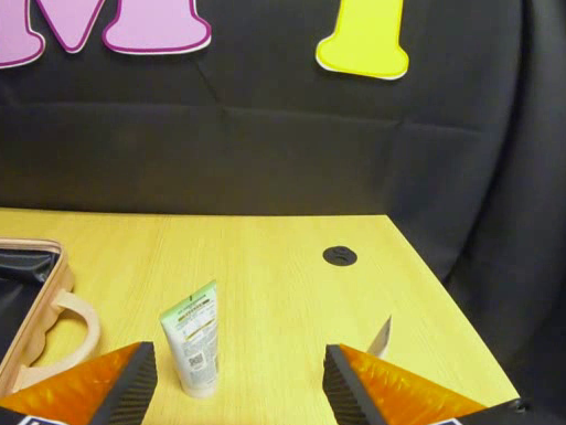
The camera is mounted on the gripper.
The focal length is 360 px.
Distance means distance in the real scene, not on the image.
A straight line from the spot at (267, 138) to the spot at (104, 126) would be 26.1 cm long.
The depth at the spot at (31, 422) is 6.1 cm.
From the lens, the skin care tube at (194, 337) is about 25.0 cm away.
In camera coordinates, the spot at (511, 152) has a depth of 63.0 cm.
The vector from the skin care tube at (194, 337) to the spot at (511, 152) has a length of 71.2 cm.
